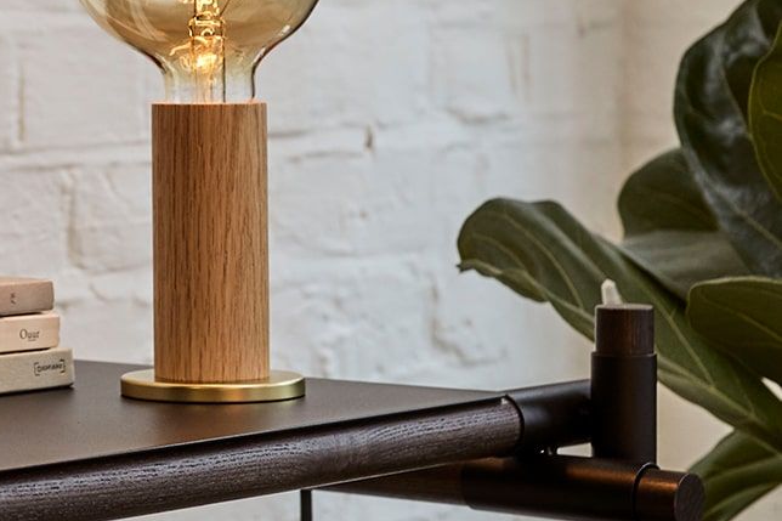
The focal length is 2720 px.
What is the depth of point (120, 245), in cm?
196.7
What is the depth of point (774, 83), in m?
1.703
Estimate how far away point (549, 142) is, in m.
2.396
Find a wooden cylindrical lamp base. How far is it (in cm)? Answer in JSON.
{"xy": [211, 258], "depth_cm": 142.8}
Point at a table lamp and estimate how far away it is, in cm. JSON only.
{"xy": [203, 10], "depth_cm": 145.0}
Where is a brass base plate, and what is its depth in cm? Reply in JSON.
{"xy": [214, 391], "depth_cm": 141.1}
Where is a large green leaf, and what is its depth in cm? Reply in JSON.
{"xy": [673, 227], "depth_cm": 196.5}
